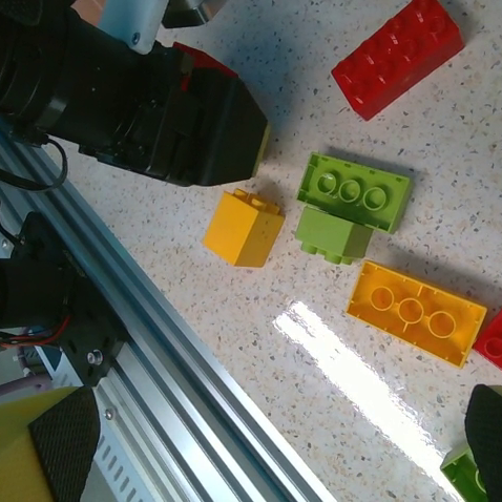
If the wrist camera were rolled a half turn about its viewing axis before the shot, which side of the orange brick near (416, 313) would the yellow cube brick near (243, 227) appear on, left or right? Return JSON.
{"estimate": "right"}
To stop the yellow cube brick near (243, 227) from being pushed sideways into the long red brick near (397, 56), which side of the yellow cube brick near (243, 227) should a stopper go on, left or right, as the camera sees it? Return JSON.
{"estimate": "right"}
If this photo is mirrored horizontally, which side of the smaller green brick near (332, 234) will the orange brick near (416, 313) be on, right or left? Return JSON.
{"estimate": "left"}
